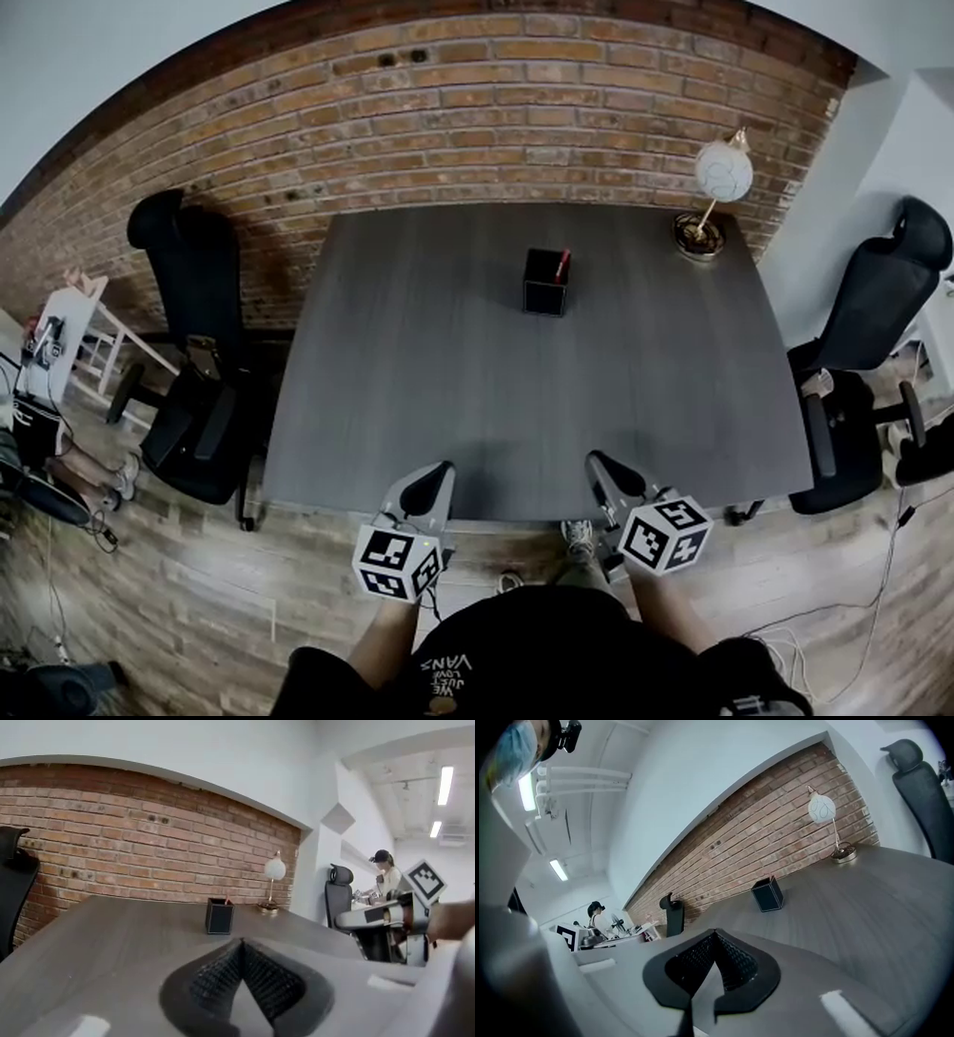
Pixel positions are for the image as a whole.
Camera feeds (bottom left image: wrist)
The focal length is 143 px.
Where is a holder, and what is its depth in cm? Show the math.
Pixel: (218, 914)
Endpoints: (205, 915), (233, 918)
Size in pixels = √((233 − 205)² + (918 − 915)²) = 28 px
Physical size ≈ 10.0 cm
Distance from the camera = focal length × physical size / size in pixels = 143 × 10.0 / 28 = 51.1 cm
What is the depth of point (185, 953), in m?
0.352
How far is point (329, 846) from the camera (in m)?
1.119
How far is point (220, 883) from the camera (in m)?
0.888
